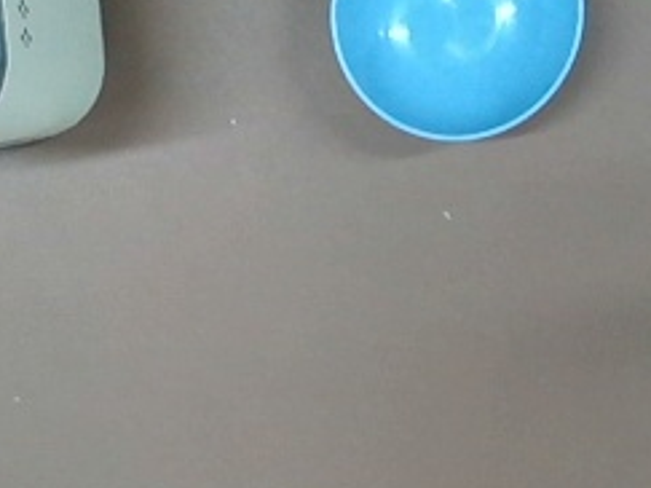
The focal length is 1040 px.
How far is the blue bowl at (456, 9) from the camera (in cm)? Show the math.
True size ≈ 13.8 cm
Edge pixels: (333, 12), (582, 12)
Size in pixels = 582 - 333 = 249 px
Depth = focal length · true size / size in pixels = 1040 · 13.8 / 249 = 57.6 cm
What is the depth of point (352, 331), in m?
0.64
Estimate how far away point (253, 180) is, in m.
0.63
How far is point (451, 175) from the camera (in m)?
0.63
